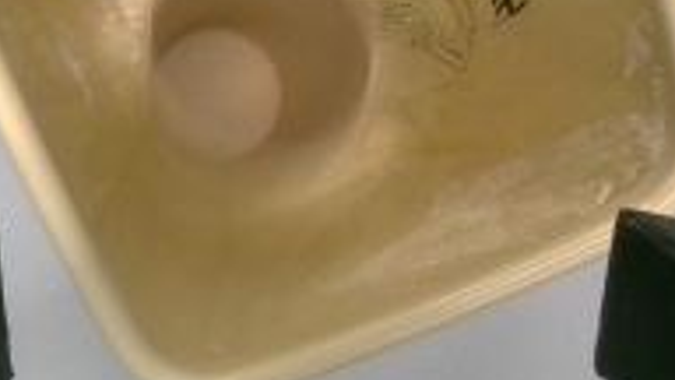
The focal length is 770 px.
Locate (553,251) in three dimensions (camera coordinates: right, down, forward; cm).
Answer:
(5.0, 1.5, 19.0)

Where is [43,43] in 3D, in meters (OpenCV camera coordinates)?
(-0.076, -0.038, 0.189)

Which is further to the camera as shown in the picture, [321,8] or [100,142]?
[321,8]

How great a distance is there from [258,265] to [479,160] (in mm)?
75

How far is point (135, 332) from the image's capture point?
0.17 meters

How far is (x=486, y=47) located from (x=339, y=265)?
91 millimetres

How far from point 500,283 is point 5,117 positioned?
12.1 centimetres

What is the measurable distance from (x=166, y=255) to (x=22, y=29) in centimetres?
7.7

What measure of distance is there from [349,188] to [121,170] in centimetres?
10.4

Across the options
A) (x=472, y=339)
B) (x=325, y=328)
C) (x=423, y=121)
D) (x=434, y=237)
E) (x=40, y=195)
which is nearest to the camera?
(x=40, y=195)

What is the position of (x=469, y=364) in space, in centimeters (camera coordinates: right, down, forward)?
(5.8, 7.9, 35.6)

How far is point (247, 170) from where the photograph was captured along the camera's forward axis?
0.30 meters

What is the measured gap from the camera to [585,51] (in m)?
0.21

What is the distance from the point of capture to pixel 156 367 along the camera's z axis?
0.17 metres

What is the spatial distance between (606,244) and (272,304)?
0.277 ft

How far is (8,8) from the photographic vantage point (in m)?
0.17

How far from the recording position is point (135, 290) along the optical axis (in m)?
0.18

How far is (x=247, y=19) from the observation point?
0.30 m

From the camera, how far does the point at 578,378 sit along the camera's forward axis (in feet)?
1.21

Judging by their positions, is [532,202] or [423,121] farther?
[423,121]

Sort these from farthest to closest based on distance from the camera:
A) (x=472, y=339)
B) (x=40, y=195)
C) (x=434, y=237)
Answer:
(x=472, y=339) > (x=434, y=237) > (x=40, y=195)

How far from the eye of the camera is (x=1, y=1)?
0.559 feet
